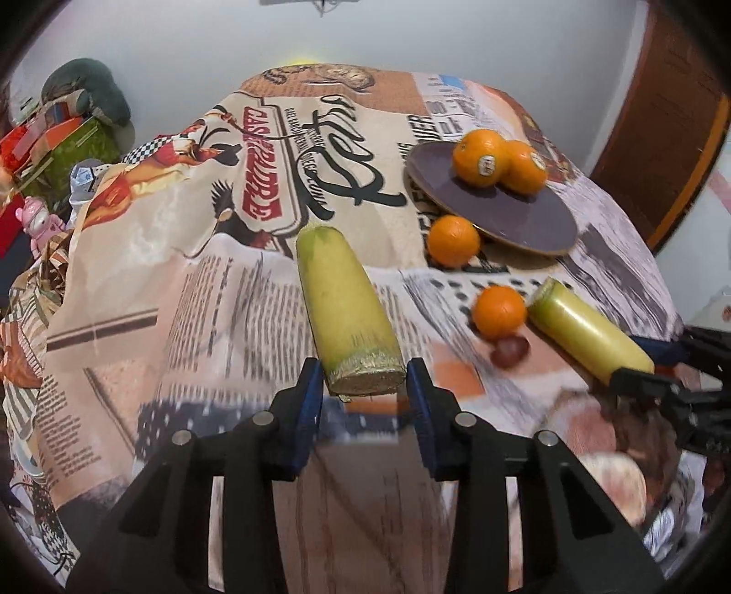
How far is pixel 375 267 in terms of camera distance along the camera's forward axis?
190 mm

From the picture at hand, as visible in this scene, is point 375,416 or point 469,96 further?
point 469,96

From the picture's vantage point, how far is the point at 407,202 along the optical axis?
23.3cm

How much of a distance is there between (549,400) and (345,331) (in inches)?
5.11

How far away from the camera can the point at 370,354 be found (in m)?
0.110

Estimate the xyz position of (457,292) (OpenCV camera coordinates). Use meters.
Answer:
(0.061, -0.001, 0.183)

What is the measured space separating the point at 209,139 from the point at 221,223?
15.0 centimetres

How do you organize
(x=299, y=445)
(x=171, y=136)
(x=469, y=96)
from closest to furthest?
1. (x=299, y=445)
2. (x=469, y=96)
3. (x=171, y=136)

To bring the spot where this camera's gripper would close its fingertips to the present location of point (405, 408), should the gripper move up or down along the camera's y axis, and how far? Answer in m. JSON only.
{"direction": "down", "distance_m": 0.021}

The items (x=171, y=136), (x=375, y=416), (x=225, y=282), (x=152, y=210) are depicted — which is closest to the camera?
(x=375, y=416)

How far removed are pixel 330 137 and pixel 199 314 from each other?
0.243 meters

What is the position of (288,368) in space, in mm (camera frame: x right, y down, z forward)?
(-40, 37, 136)

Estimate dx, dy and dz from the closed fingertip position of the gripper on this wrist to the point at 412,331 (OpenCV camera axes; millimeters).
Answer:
(27, -14, 29)

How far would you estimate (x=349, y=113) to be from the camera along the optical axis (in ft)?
1.087

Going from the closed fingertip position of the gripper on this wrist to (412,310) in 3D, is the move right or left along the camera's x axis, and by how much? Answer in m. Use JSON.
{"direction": "right", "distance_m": 0.028}

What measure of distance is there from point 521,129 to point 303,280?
19.04 inches

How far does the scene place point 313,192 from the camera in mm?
227

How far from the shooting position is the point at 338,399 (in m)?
0.129

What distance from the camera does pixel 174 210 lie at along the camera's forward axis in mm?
182

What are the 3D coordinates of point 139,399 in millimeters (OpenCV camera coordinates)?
(-147, 68, 128)

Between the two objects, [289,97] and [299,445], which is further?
[289,97]

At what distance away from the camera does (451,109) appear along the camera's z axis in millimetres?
397

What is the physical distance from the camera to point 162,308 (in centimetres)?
16.5

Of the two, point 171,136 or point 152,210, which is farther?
point 171,136

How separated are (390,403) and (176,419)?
0.109m

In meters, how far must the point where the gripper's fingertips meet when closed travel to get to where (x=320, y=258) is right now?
0.063
